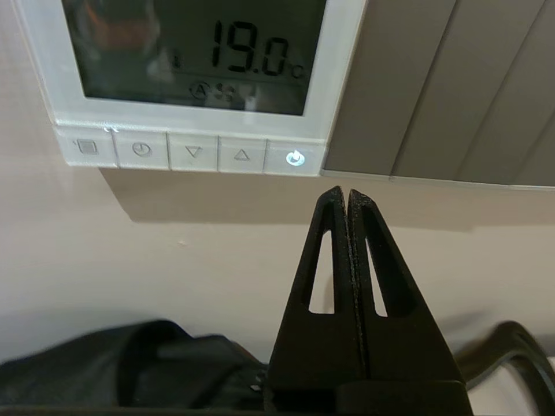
Operator: Could you estimate how far the power button at x=294, y=158 is from the camera in mm? No need to be exact.
Robot: 133
Operator: Work out how far the white-framed control panel at x=199, y=63 is from point x=526, y=40. Answer in mm. No need to be exact.
Robot: 103
Operator: Can you tell how far point x=526, y=40 is from the camera in mm? No need to be exact.
Robot: 113
Operator: Who's closer to the camera, point x=471, y=307 or the white-framed control panel at x=199, y=63?
Robot: white-framed control panel at x=199, y=63
Operator: Estimate the distance between the camera and point x=381, y=188. Answer in mm. No need to be exact.
Robot: 171
Operator: How far into the scene is point x=86, y=192, counting from the camera in mm? No need to be exact.
Robot: 157
Operator: I'm trying to figure out if point x=440, y=92 or point x=484, y=243 is closer to the camera. Which?
Robot: point x=440, y=92
Operator: How far from the camera would you say point x=73, y=89 is in mm? No need to be exact.
Robot: 111
